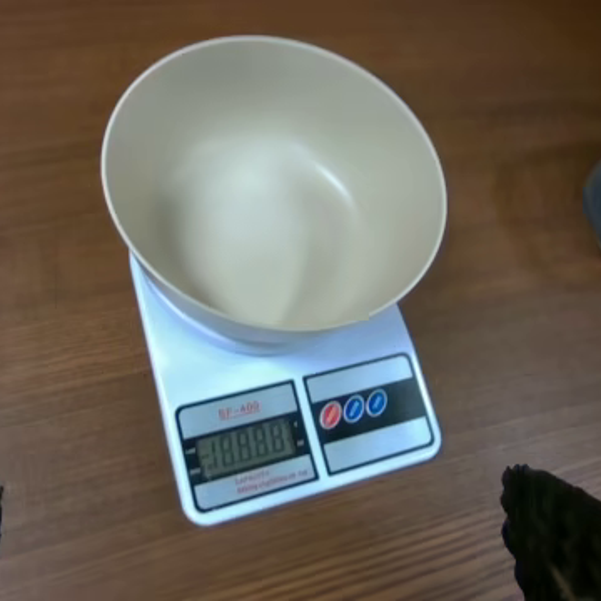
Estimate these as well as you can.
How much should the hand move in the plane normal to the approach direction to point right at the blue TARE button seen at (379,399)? 0.067 m right / 0.114 m down
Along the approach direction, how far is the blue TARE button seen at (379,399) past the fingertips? 0.183 m
